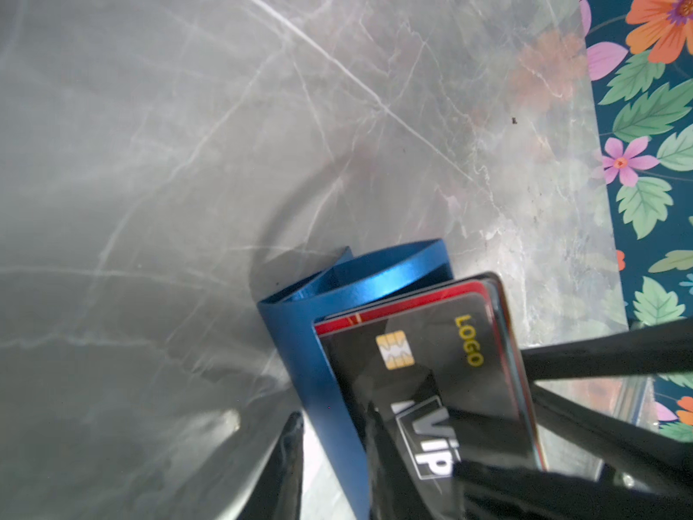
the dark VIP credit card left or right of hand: right
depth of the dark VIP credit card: 0.076 meters
